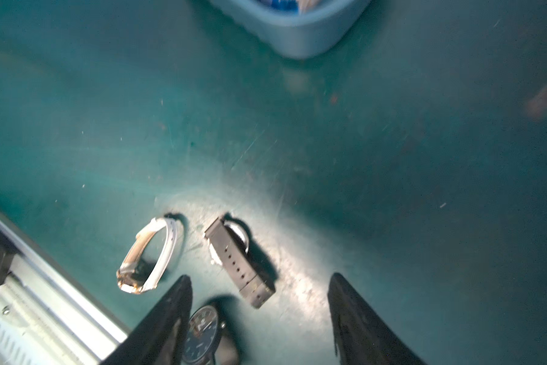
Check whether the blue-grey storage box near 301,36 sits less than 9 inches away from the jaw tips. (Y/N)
Y
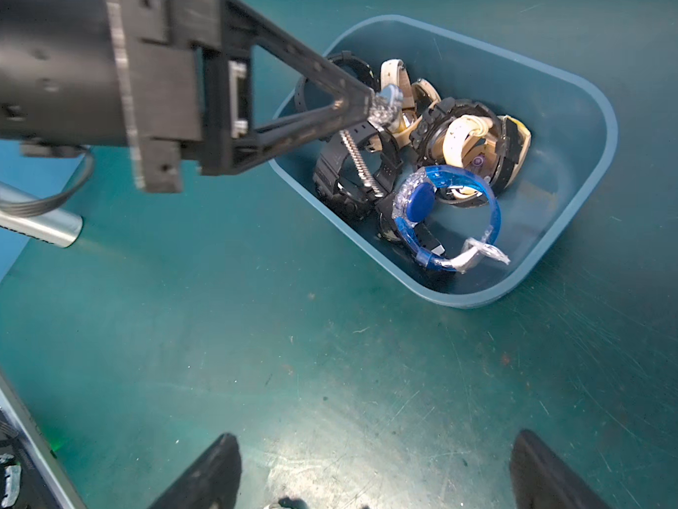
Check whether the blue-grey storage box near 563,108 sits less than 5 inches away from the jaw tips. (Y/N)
N
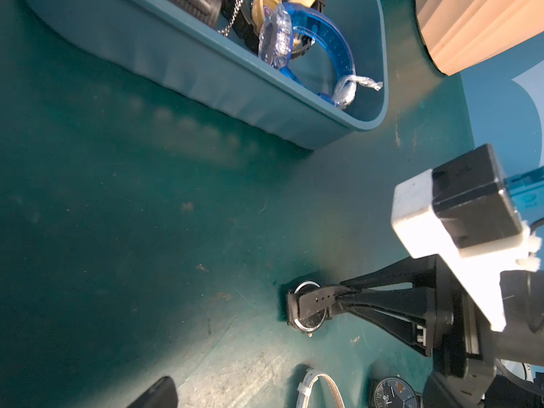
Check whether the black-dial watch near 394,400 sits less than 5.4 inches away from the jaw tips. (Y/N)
N
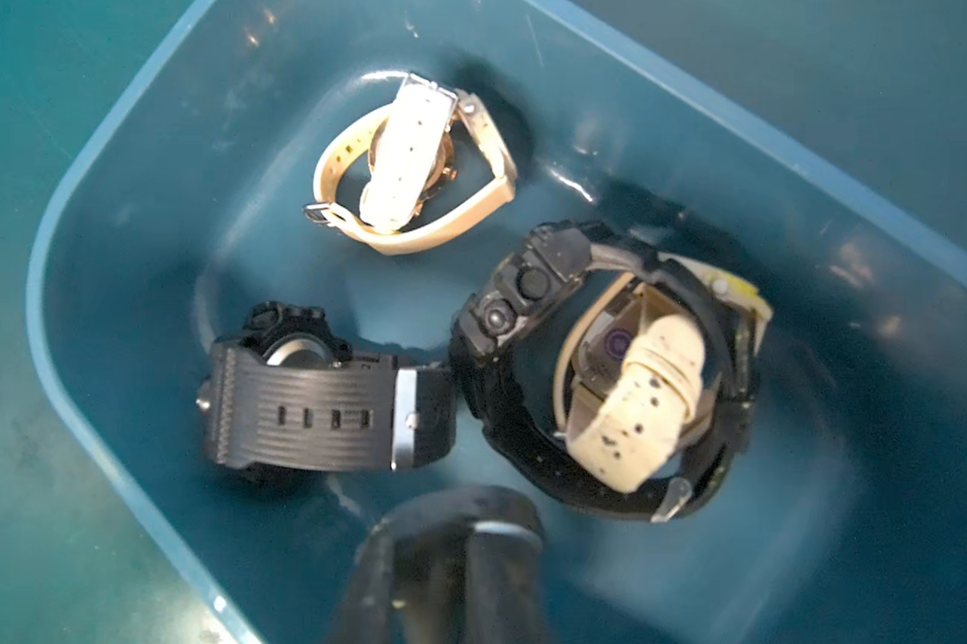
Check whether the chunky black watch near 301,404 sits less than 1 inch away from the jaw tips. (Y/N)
N
